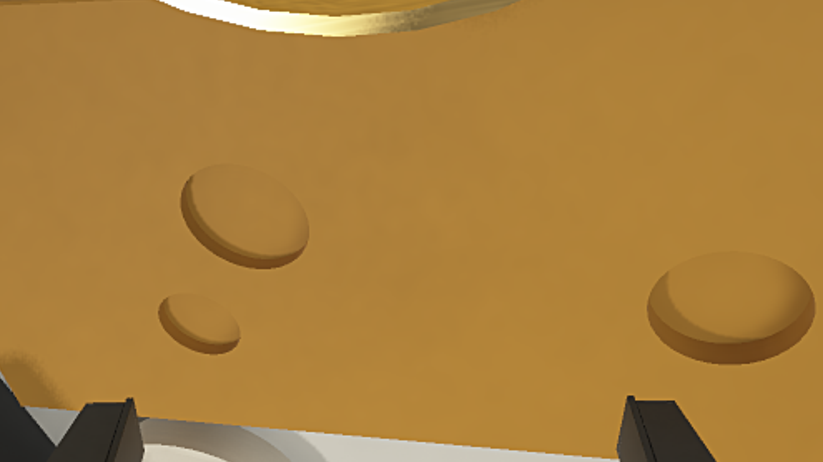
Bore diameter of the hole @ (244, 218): 1.1 inches
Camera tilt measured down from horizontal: 48°
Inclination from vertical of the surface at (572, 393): 90°
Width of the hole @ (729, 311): 1.2 inches
